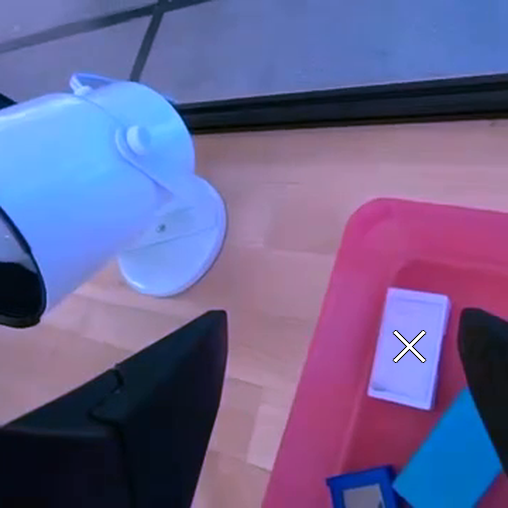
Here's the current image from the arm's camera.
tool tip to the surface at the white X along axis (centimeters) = 12
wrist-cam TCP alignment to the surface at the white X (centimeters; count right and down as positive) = 5, 8
